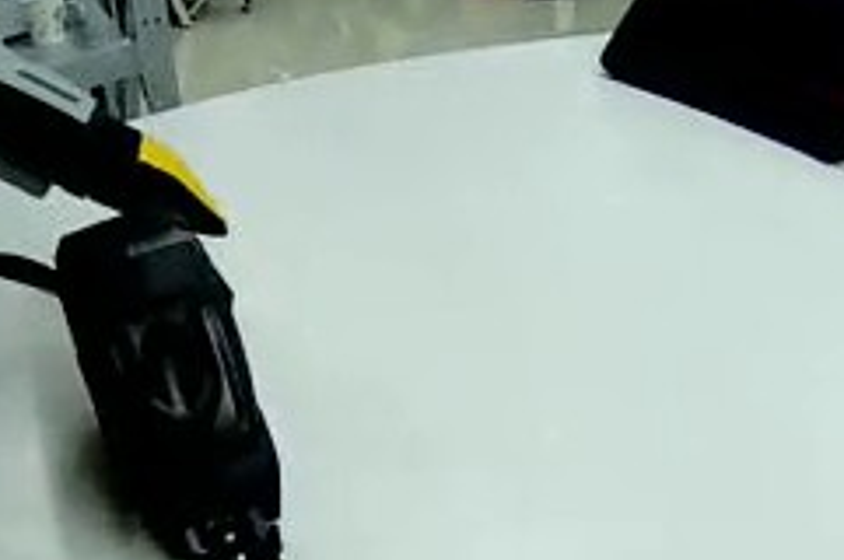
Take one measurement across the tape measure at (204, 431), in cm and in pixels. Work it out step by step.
Actual span ≈ 10.7 cm
Opposite edges: (74, 236), (282, 548)
Apparent span = √((282 - 74)² + (548 - 236)²) = 375 px
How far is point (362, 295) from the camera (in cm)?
32.0
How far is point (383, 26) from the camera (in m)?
3.462
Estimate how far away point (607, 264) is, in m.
0.328
